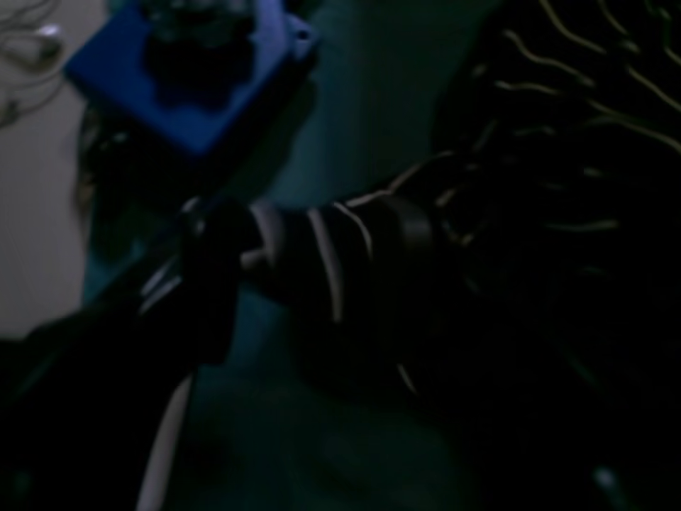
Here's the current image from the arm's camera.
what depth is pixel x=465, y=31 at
That's 28.1 centimetres.
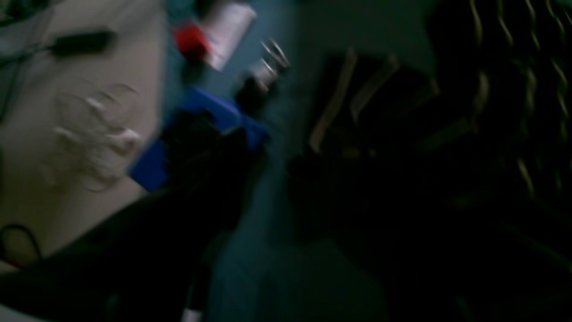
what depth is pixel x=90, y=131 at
That's 33.0 centimetres.
